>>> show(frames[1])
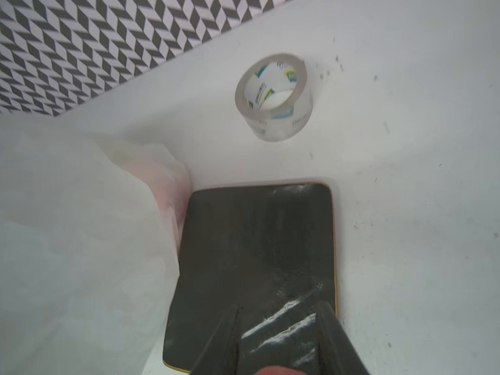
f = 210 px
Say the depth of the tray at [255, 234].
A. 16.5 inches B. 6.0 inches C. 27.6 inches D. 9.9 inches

D. 9.9 inches

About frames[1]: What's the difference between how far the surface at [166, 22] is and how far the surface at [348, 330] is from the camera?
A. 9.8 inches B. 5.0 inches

A. 9.8 inches

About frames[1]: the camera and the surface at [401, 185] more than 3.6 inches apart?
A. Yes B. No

A. Yes

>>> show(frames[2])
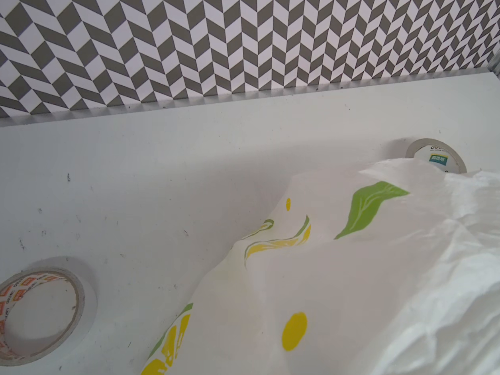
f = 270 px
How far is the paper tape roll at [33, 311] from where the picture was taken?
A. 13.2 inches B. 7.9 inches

A. 13.2 inches

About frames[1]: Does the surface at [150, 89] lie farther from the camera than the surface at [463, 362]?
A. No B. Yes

B. Yes

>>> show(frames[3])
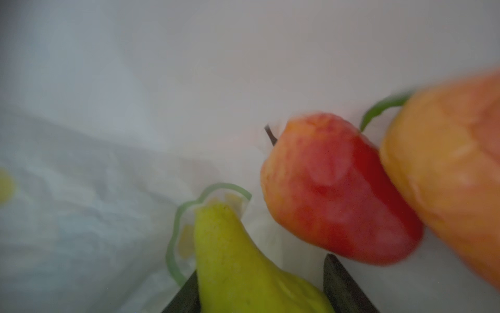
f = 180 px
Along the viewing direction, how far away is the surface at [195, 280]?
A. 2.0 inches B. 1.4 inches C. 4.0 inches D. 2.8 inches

D. 2.8 inches

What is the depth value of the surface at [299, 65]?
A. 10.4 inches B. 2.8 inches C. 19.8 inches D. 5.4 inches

D. 5.4 inches

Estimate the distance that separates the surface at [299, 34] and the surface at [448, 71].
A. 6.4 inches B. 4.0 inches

B. 4.0 inches

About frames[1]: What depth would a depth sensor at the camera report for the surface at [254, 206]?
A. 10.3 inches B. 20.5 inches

A. 10.3 inches

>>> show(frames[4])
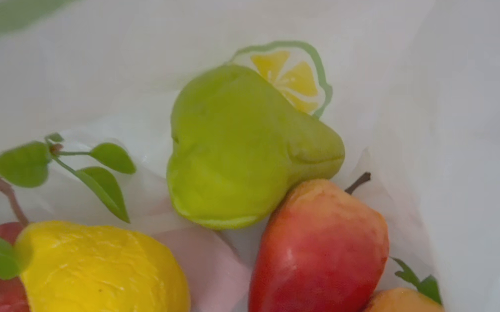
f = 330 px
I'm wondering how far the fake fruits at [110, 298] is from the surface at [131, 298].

0.3 inches

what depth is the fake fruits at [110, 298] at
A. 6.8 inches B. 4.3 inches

B. 4.3 inches

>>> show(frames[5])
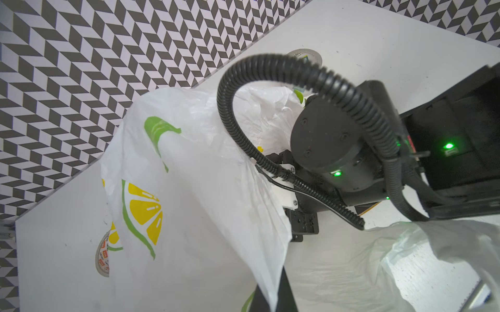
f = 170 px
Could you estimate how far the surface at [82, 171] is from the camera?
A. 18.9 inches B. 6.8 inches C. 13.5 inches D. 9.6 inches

A. 18.9 inches

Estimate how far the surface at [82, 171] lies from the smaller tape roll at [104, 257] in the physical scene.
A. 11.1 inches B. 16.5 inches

A. 11.1 inches

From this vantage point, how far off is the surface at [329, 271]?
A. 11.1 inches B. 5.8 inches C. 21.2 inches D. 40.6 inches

A. 11.1 inches

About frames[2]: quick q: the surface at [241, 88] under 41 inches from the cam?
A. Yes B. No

A. Yes

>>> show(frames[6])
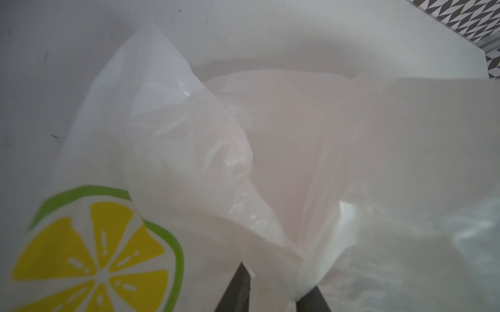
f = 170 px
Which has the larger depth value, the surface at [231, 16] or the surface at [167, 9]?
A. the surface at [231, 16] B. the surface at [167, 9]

A. the surface at [231, 16]

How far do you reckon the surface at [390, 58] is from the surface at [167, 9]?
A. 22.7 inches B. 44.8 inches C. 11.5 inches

C. 11.5 inches

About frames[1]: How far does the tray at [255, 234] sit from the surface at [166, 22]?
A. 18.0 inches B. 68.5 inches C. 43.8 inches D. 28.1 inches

A. 18.0 inches

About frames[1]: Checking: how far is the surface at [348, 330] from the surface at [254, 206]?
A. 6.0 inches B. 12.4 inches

A. 6.0 inches

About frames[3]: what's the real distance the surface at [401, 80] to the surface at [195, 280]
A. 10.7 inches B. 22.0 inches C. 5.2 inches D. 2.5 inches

C. 5.2 inches

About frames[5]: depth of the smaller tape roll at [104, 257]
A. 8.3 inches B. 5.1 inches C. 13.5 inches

C. 13.5 inches

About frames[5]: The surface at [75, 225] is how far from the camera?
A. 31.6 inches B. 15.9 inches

B. 15.9 inches

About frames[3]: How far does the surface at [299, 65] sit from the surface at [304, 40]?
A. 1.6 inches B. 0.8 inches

B. 0.8 inches

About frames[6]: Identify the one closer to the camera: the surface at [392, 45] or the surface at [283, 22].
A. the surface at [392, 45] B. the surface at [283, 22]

B. the surface at [283, 22]

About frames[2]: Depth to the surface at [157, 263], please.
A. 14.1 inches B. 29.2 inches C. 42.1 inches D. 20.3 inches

A. 14.1 inches

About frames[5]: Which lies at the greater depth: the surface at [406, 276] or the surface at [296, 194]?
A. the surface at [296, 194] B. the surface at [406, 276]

B. the surface at [406, 276]

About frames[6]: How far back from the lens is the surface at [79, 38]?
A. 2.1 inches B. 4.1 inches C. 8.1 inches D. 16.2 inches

B. 4.1 inches

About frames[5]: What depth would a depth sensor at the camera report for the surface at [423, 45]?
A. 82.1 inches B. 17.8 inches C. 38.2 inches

B. 17.8 inches

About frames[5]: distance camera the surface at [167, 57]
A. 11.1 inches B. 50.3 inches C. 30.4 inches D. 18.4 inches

D. 18.4 inches

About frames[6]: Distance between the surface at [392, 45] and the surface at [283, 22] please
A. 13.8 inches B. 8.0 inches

B. 8.0 inches

